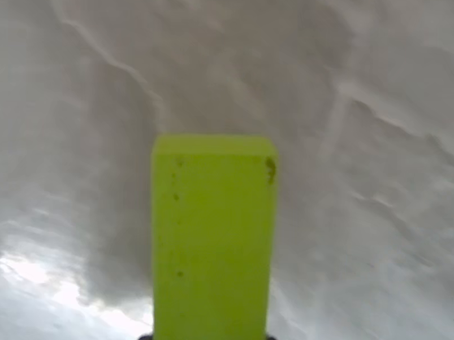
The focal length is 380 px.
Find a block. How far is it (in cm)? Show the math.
Pixel: (212, 174)
Endpoints: (154, 299), (267, 302)
Size in the image = √((267 − 154)² + (302 − 299)²) = 113 px
Real size ≈ 2.3 cm
Depth = focal length × real size / size in the image = 380 × 2.3 / 113 = 7.7 cm
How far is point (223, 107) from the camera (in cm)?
11.9
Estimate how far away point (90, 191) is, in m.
0.12
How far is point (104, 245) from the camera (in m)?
0.12
